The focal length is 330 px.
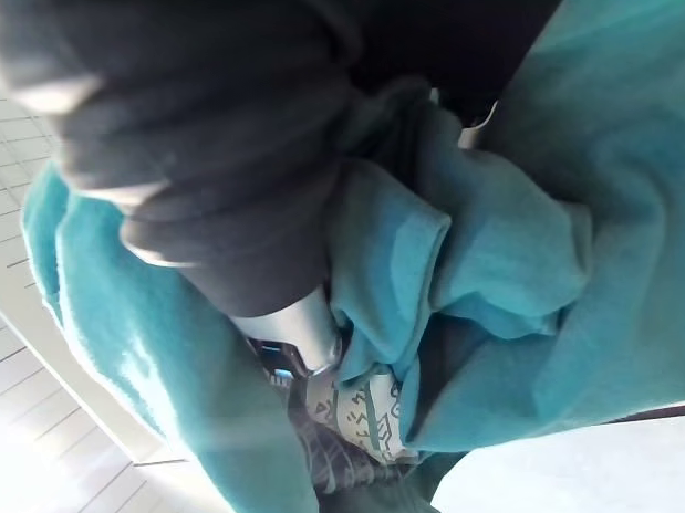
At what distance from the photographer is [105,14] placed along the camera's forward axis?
39 millimetres

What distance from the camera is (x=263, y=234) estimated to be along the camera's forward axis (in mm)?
61

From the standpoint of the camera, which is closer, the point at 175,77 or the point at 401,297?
the point at 175,77

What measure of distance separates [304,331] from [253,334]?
0.036 feet

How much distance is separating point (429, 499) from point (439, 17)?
0.485 feet

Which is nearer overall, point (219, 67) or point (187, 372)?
point (219, 67)

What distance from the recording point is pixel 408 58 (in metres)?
0.075

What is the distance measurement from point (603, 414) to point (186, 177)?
9.9cm

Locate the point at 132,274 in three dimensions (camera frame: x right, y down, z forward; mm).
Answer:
(-41, 4, 63)

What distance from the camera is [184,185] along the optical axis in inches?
2.16

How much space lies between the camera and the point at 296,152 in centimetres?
6.0

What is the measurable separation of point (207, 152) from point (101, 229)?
0.030m

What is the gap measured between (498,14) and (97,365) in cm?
11.7

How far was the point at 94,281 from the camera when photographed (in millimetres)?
63

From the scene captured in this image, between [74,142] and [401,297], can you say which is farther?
[401,297]

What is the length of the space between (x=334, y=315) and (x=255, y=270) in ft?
0.069

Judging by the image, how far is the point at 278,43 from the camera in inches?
1.99

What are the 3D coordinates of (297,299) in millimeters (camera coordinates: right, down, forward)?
(-9, 8, 65)

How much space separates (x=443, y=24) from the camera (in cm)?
7.5

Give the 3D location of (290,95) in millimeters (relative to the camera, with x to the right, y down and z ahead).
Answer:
(-9, -26, 55)

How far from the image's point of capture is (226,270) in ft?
0.203
